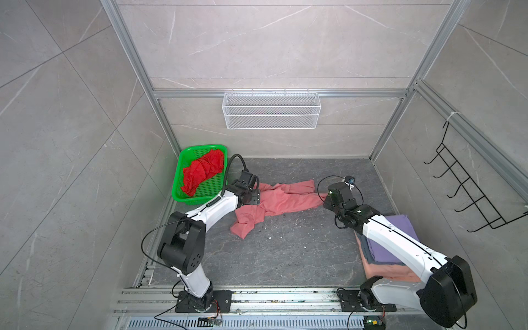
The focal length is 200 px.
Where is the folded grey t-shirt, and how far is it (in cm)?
(370, 258), 80.2 cm
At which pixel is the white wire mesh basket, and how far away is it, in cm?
(240, 113), 89.8 cm
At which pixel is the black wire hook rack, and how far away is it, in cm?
(466, 183), 69.2 cm
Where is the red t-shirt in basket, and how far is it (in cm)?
(214, 161), 114.7 cm
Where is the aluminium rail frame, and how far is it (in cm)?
(277, 304), 75.3 cm
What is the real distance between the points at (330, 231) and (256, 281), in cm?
39.6
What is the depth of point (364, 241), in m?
0.843
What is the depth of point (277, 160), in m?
1.216
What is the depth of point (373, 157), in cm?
124.5
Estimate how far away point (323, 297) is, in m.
0.762
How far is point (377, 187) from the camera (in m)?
1.102
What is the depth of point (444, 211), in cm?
79.1
